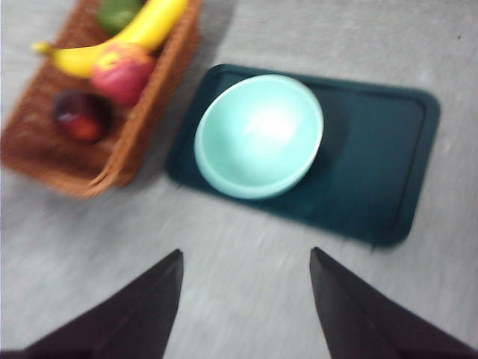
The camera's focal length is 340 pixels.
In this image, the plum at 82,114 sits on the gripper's left.
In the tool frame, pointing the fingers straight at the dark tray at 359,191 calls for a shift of 4.3 in to the right and 2.3 in down.
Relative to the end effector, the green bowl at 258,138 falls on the right.
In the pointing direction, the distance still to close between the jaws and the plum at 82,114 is 11.5 in.
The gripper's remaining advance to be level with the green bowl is 10.3 in.
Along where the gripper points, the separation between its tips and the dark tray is 7.7 in.
